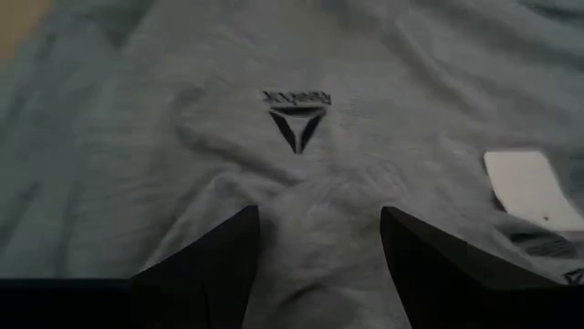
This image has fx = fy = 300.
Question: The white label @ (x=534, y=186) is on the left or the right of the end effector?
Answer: right

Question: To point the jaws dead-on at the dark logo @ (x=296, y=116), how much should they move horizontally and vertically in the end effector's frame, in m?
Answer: left by 0.009 m and up by 0.021 m

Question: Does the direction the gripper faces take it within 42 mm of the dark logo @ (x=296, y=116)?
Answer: yes

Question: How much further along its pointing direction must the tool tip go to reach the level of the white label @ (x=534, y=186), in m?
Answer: approximately 0.063 m

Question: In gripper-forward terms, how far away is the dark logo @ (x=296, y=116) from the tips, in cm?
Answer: approximately 8.0 cm

